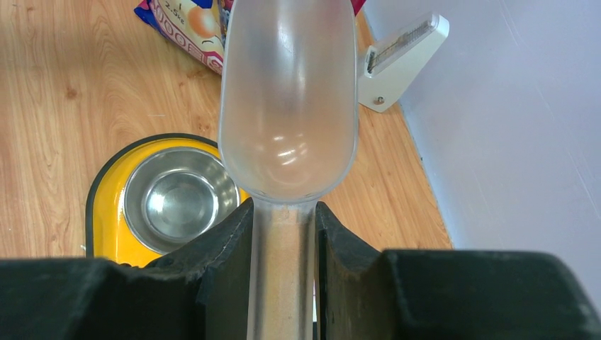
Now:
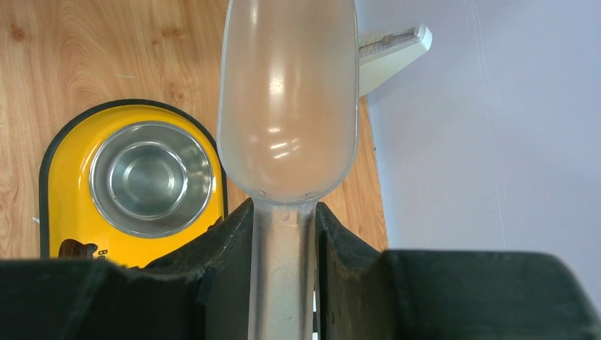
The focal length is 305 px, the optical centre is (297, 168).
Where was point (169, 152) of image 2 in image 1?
[198, 177]
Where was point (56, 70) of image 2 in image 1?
[100, 117]
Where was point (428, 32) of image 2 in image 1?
[442, 18]
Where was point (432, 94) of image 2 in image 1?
[469, 85]
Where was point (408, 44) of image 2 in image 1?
[424, 36]
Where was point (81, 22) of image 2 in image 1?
[119, 77]
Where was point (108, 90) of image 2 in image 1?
[142, 128]
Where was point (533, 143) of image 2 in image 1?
out of view
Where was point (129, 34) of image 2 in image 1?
[158, 80]
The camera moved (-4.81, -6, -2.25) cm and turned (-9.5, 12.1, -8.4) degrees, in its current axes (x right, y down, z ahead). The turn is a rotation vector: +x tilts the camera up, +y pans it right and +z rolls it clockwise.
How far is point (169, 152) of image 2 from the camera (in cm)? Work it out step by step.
In image 1: (198, 177)
Lens distortion: small
With the camera's turn undone = (198, 177) rotated by (9.5, -12.1, 8.4) degrees = (122, 103)
Parallax in y = 103 − 152 = -49 px
Pixels from centre = 103 − 168 = -65 px
Depth = (focal length × move down − pixels from centre × move ahead) / parallax = (305 × (-6) − (-65) × (-2.25)) / (-49) = (-1830 − 146.25) / (-49) = -1976.25 / (-49) = 40.3 cm
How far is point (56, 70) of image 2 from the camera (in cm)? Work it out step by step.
In image 1: (100, 117)
Lens distortion: small
With the camera's turn undone = (100, 117) rotated by (9.5, -12.1, 8.4) degrees = (-7, 6)
Parallax in y = 6 − 70 = -64 px
Pixels from centre = 6 − 168 = -162 px
Depth = (focal length × move down − pixels from centre × move ahead) / parallax = (305 × (-6) − (-162) × (-2.25)) / (-64) = (-1830 − 364.5) / (-64) = -2194.5 / (-64) = 34.3 cm
